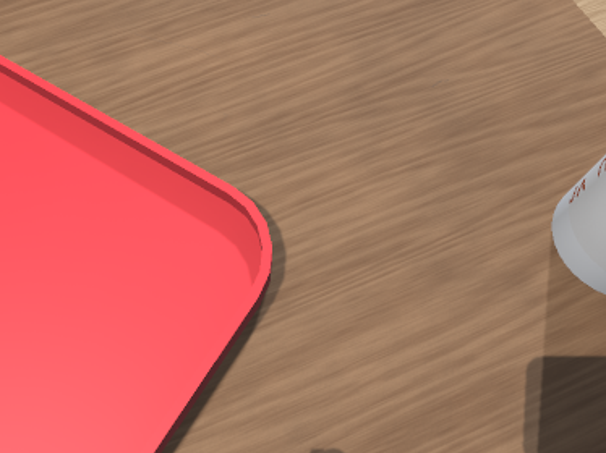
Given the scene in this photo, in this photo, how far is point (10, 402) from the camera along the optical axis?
0.654 feet

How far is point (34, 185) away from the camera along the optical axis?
23.8 centimetres

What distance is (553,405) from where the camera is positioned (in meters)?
0.21

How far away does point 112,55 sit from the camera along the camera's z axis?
0.27 m

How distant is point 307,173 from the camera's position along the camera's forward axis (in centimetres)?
25.0

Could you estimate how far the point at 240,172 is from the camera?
24.9 cm

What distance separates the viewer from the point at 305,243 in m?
0.24

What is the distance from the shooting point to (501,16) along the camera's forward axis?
293mm

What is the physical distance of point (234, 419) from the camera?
204 mm
